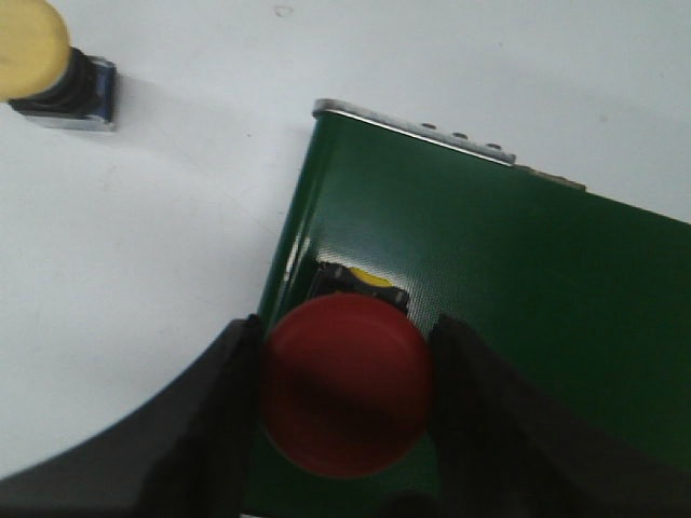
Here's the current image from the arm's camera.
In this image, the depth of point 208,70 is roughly 27 cm.
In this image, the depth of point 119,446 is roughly 7 cm.
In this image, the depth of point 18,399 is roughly 25 cm.
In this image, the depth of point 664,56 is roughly 30 cm.
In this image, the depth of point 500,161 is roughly 21 cm.
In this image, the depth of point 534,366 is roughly 21 cm.
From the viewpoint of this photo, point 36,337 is 25 cm away.
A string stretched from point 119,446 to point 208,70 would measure 23 cm.
